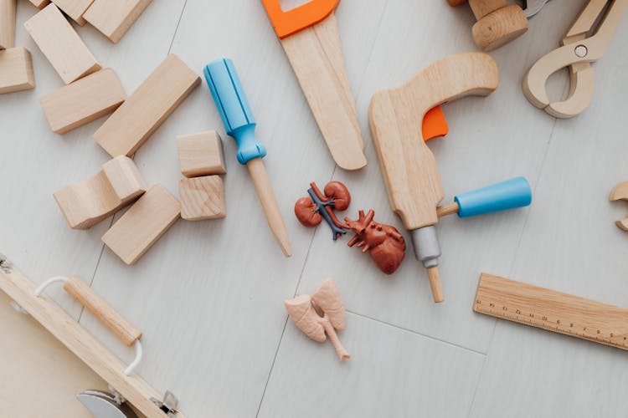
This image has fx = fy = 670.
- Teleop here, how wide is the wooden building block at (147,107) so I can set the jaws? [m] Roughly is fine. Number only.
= 0.03
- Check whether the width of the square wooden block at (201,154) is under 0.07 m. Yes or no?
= Yes.
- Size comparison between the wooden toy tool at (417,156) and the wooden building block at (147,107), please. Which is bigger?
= wooden toy tool
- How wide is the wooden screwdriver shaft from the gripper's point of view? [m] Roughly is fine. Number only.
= 0.01
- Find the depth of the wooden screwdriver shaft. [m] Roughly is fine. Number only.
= 0.47
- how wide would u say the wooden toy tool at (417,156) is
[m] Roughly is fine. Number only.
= 0.11
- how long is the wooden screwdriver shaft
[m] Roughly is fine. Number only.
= 0.07
